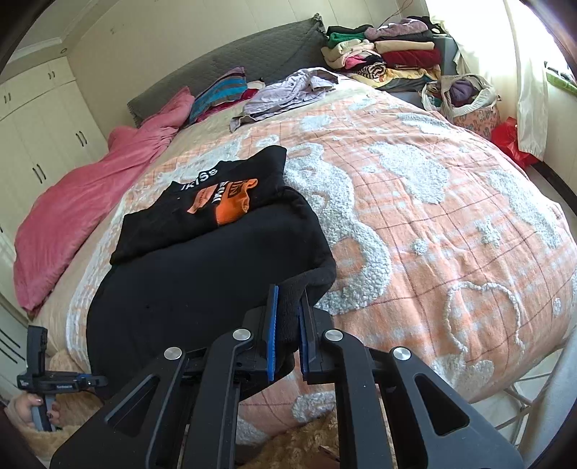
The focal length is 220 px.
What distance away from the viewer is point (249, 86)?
5.018ft

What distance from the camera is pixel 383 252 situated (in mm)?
192

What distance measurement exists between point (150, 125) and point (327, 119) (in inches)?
58.04

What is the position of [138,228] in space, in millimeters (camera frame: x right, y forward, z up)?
(-293, 367, 15)

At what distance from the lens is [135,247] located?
33.1cm

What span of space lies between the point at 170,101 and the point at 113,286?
214.7 centimetres

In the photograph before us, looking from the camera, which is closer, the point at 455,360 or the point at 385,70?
the point at 455,360

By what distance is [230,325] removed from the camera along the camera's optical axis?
19.4 centimetres

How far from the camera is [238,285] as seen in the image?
0.220 m

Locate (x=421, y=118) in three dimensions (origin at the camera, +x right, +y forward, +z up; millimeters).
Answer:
(296, 372, 261)

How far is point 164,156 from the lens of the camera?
102.2cm

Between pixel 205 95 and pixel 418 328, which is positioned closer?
pixel 418 328

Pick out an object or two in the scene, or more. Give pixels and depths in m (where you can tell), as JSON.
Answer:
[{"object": "pink blanket", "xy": [89, 201]}, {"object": "black garment", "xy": [202, 274], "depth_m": 0.246}]

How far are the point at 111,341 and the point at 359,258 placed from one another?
1.154 feet

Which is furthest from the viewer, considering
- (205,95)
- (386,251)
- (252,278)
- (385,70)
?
(205,95)

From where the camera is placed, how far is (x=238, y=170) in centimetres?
40.0

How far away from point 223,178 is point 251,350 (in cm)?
39.2

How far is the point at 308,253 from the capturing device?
211 millimetres
